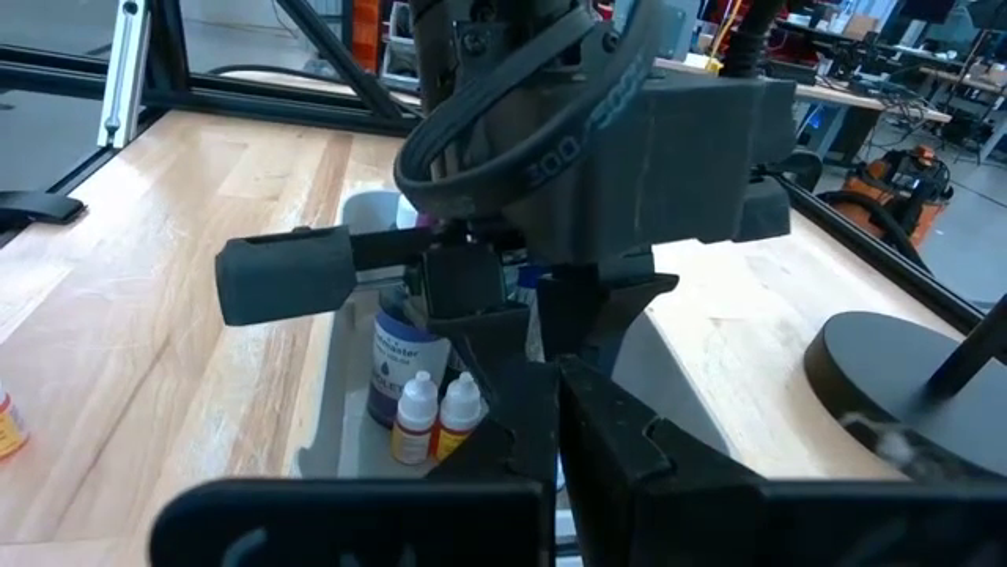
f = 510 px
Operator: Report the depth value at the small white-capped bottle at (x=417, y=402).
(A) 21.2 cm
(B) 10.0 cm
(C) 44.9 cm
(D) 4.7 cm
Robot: A
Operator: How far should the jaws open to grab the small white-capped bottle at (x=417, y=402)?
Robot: 1.6 cm
